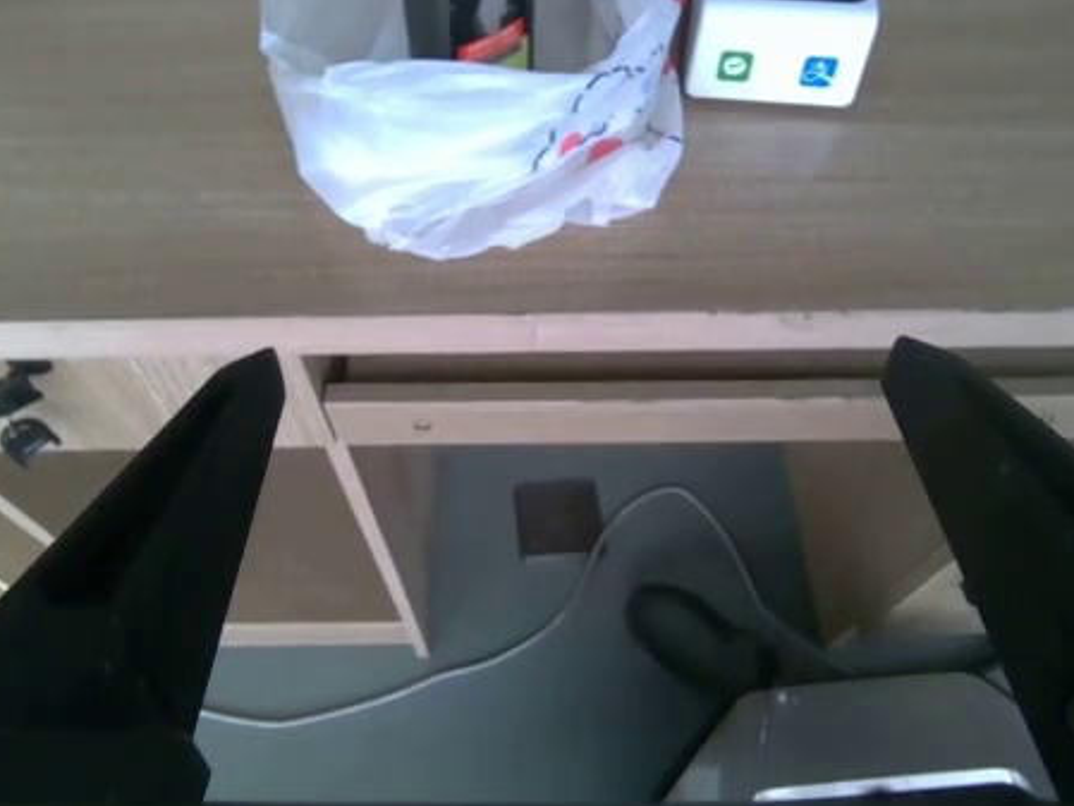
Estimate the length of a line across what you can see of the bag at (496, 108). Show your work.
Actual span ≈ 17.9 cm
Edge pixels: (281, 108), (680, 108)
Apparent span = 680 - 281 = 399 px
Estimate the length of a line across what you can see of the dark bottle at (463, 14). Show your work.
Actual span ≈ 6.1 cm
Edge pixels: (407, 14), (532, 14)
Apparent span = 532 - 407 = 125 px
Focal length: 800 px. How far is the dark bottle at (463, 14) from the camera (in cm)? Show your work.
Distance = focal length * actual span / apparent span = 800 * 6.1 / 125 = 39.0 cm
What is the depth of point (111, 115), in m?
0.420
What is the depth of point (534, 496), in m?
1.005
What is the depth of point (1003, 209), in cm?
37.9
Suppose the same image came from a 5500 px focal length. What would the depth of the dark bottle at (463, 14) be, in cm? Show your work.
Distance = focal length * actual span / apparent span = 5500 * 6.1 / 125 = 268.4 cm
